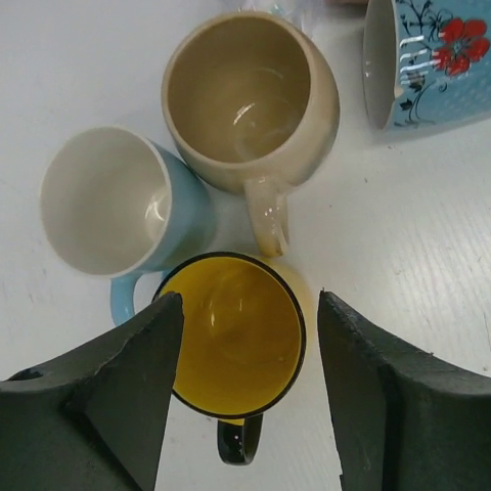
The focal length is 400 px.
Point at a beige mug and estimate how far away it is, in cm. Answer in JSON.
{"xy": [252, 97], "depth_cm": 27.6}
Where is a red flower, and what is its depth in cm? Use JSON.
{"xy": [465, 46], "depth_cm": 19.2}
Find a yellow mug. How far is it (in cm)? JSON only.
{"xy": [242, 348], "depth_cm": 29.0}
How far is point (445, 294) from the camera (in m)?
0.262
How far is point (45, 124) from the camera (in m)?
0.344
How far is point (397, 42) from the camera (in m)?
0.194
